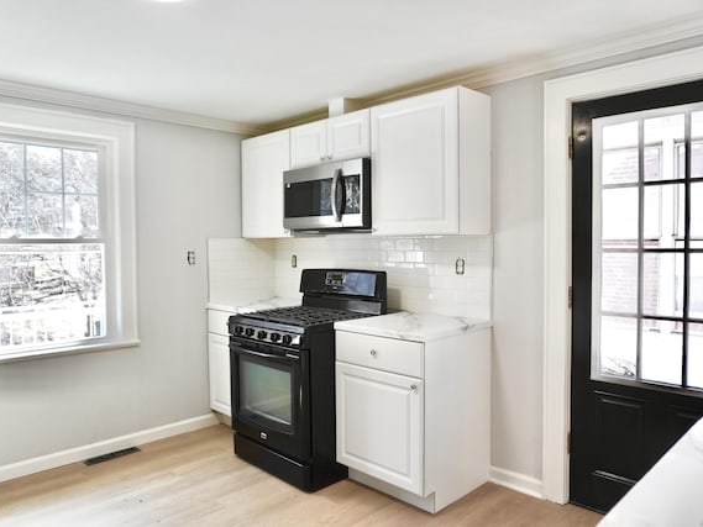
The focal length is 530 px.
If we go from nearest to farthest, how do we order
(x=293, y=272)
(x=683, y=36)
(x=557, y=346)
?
(x=683, y=36) < (x=557, y=346) < (x=293, y=272)

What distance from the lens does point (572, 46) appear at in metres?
2.57

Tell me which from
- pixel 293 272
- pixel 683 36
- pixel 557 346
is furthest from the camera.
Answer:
pixel 293 272

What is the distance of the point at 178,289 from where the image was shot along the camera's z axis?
151 inches

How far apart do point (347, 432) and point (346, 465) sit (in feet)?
0.74

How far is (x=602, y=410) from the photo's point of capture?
8.57 ft

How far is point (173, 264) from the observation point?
3.80 meters

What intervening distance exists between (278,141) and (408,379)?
203 cm

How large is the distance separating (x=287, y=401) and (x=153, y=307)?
1311 millimetres

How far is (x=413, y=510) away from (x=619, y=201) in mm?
1856

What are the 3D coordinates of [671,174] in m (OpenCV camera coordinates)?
(1.45, -0.40, 2.39)

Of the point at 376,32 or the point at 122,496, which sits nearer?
the point at 376,32

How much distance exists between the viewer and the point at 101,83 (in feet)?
10.00

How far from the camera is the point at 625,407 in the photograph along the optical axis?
253 centimetres

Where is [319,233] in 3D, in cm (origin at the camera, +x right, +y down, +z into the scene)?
(-22, -21, 367)

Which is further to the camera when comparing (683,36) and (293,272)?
(293,272)

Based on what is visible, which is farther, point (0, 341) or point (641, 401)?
point (0, 341)

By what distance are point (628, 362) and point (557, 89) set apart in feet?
4.59

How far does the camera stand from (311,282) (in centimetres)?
380

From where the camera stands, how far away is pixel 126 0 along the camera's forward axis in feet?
6.60

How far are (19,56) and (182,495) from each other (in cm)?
243

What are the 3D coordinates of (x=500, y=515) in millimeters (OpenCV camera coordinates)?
(750, 1264, 2643)

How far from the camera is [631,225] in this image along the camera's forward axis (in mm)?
2508
